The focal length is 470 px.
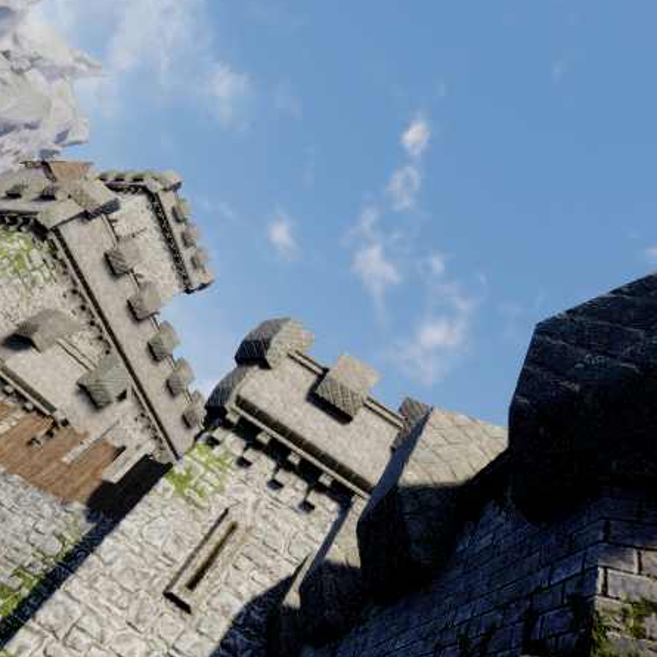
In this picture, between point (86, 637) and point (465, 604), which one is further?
point (86, 637)

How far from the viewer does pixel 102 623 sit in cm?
965

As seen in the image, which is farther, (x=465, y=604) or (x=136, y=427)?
(x=136, y=427)

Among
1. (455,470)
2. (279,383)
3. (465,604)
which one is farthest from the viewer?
(279,383)

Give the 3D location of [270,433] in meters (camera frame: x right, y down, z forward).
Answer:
(-1.51, 2.84, 12.85)

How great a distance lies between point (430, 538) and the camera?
463cm

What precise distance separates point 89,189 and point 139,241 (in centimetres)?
1827

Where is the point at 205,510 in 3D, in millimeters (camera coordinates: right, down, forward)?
(-2898, 4379, 11547)

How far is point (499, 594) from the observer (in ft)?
10.2

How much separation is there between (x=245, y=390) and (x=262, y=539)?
3938 millimetres

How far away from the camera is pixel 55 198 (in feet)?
84.1

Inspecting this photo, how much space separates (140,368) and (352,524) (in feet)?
81.7

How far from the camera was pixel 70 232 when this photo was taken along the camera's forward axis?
2474cm

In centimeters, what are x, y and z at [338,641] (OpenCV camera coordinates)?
(16, 435, 651)

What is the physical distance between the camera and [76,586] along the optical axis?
9.93m

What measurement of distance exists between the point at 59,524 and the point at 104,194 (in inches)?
695

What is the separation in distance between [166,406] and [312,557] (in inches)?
945

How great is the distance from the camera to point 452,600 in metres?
3.79

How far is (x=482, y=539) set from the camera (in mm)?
3940

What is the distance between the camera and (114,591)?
32.9 ft

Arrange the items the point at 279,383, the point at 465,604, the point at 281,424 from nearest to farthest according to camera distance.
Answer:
1. the point at 465,604
2. the point at 281,424
3. the point at 279,383

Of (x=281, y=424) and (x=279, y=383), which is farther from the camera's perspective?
(x=279, y=383)

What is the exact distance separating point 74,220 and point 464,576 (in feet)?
86.0
